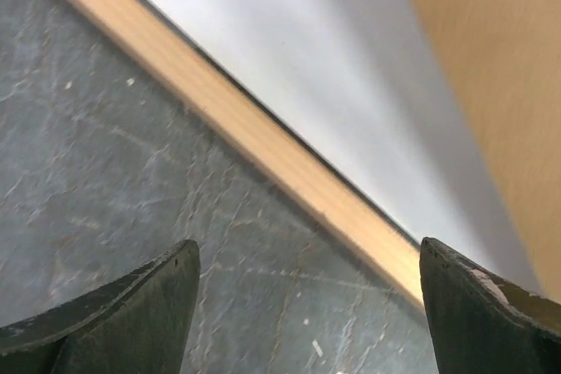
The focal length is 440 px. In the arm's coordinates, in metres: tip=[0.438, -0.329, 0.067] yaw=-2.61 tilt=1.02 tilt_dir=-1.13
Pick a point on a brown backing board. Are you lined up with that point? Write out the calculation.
Brown backing board: pixel (106, 2)
Going straight down, the gripper lands at: (292, 250)
Gap right in the image ~ -0.081 m
Gap up in the image ~ 0.103 m
Image right, in the arm's axes = (cos(yaw), sin(yaw)) = (cos(-2.61), sin(-2.61)) = (-0.862, -0.507)
Image up, in the arm's axes = (-sin(yaw), cos(yaw)) = (0.507, -0.862)
Move = gap right * image right + gap up * image up = -0.081 * (-0.862, -0.507) + 0.103 * (0.507, -0.862) = (0.122, -0.048) m
New position = tip + move = (0.438, -0.329) + (0.122, -0.048) = (0.560, -0.377) m
Length of the move = sqrt(0.122**2 + (-0.048)**2) = 0.131 m
Lined up (within 0.02 m)? 0.131 >= 0.02, so no
